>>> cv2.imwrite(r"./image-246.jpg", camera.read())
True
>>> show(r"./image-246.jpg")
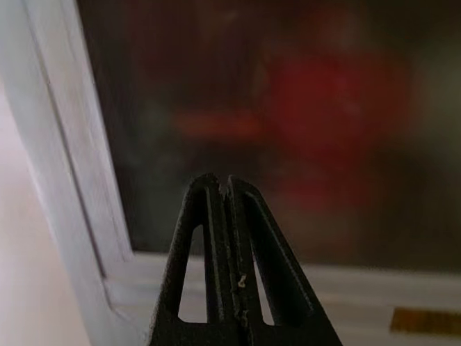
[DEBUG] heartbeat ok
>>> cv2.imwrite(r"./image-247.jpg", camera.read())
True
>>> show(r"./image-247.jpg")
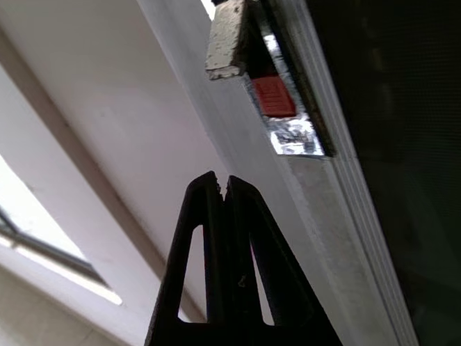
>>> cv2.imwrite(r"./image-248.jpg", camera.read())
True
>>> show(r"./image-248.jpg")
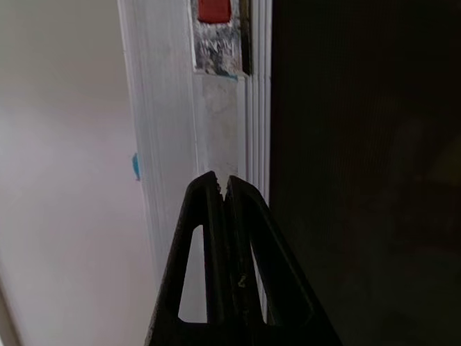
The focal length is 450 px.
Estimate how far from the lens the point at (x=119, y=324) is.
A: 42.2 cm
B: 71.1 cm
B
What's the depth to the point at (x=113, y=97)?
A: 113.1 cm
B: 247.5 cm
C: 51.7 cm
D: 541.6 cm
C
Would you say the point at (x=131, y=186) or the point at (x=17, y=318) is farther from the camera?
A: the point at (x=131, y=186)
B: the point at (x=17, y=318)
B
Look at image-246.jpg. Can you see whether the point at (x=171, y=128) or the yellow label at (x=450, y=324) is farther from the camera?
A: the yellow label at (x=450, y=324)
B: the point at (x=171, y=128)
A
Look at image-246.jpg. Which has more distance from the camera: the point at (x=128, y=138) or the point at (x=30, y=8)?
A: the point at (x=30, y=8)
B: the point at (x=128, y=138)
B
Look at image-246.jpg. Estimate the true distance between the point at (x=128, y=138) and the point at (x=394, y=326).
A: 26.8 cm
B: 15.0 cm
A
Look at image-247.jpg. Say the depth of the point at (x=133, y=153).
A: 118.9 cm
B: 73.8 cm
B
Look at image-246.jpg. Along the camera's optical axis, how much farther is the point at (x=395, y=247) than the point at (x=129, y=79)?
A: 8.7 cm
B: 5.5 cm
B
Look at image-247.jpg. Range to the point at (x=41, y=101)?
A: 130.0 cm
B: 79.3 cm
B
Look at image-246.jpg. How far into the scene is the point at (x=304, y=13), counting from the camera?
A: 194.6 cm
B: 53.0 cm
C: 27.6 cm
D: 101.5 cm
C
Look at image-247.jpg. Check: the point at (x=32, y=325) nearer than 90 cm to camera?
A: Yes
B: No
B
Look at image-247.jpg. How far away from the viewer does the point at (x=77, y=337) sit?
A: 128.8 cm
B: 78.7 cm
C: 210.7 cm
C
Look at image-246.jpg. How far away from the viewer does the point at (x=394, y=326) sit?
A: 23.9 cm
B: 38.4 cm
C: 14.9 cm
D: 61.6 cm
B
